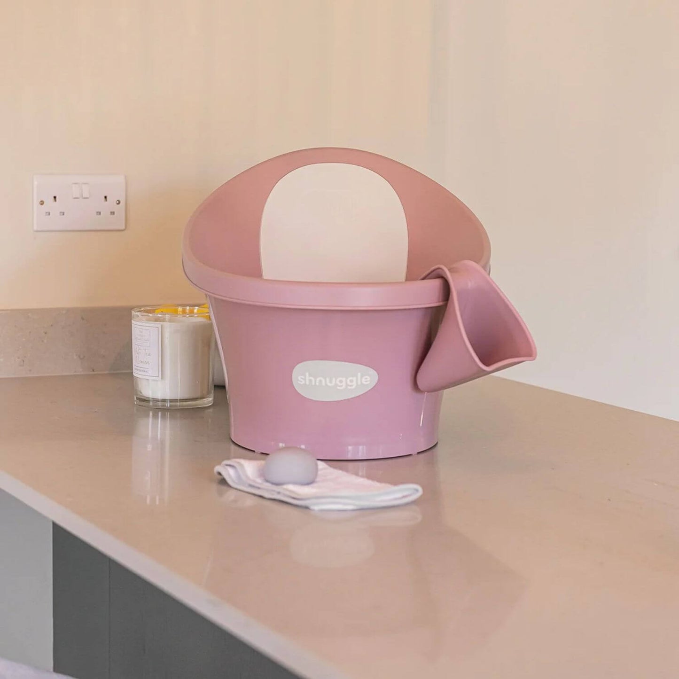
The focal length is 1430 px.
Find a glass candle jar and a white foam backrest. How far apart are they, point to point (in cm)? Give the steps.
Glass candle jar: at (172, 357), depth ≈ 186.2 cm
White foam backrest: at (334, 227), depth ≈ 186.7 cm
Difference across the image ≈ 27.0 cm
Depth difference = 186.7 − 186.2 = 0.5 cm
Distance = √(difference across the image² + depth difference²) = √(27.0² + 0.5²) = 27.0 cm
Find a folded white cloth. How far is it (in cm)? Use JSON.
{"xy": [320, 489], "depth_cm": 149.1}
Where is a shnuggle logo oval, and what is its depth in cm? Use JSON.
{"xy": [332, 379], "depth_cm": 161.0}
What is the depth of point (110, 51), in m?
2.06
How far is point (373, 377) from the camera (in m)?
1.62
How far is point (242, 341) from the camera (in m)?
1.63
